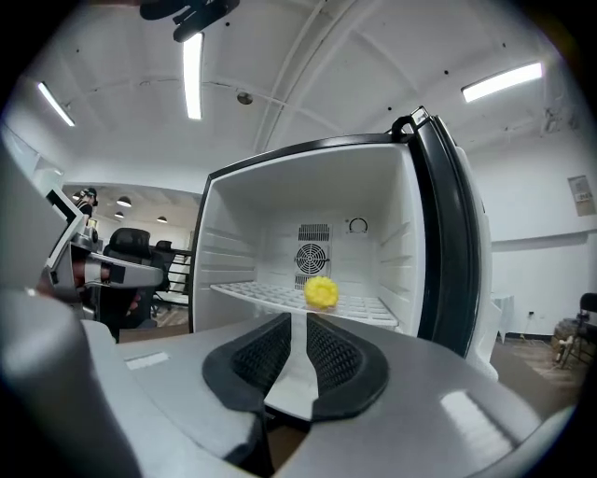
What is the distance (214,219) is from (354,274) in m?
0.361

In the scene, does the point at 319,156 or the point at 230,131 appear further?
the point at 230,131

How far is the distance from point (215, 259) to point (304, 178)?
0.863ft

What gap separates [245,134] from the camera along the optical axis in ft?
7.843

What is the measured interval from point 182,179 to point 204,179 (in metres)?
0.455

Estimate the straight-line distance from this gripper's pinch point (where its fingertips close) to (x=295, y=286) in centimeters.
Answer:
29.1

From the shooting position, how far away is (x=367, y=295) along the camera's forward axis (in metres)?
0.312

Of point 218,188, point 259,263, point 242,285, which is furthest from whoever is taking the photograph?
point 259,263

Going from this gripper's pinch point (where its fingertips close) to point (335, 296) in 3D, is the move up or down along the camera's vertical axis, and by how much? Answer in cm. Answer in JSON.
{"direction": "down", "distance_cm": 2.4}

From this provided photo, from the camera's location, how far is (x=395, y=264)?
190 millimetres

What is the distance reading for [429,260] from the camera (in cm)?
11.6

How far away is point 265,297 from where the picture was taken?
25.3cm

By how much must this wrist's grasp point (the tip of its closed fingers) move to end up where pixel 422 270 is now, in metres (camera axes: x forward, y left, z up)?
(0.014, -0.138, 0.021)

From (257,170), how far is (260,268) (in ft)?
0.986

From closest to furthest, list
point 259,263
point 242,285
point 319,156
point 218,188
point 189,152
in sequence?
point 319,156 < point 218,188 < point 242,285 < point 259,263 < point 189,152

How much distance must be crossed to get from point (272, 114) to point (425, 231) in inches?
112.05

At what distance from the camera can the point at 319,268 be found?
36.8cm

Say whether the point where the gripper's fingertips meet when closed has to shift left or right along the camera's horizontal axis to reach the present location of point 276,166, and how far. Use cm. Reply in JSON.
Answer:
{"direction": "left", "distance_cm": 3.2}

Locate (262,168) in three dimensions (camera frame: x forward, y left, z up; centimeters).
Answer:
(23.5, 6.6, 13.0)

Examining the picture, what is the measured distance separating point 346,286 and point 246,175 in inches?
13.45

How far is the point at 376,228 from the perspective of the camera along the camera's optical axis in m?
0.327

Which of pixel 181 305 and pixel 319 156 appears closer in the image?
pixel 319 156

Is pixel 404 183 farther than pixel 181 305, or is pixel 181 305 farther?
pixel 181 305

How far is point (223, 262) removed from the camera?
318mm

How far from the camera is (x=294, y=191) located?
0.300 metres

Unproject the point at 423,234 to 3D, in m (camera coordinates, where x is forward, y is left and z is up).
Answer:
(0.125, -0.136, 0.006)

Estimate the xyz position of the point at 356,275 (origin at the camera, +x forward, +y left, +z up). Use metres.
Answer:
(0.331, -0.144, -0.089)
